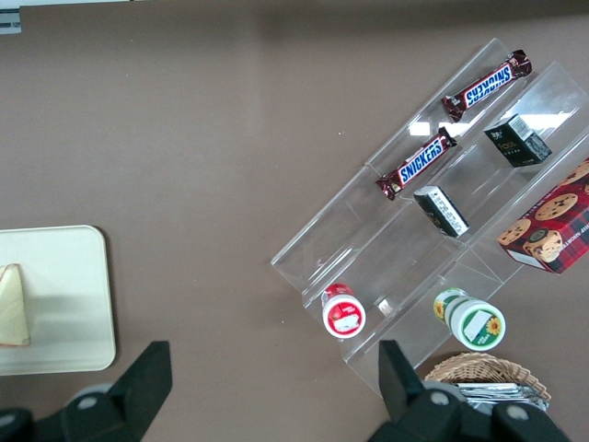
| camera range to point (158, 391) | 0.13m |
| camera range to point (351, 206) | 0.61m |
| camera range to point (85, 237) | 0.60m |
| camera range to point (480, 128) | 0.58m |
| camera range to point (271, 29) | 0.58m |
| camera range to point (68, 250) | 0.60m |
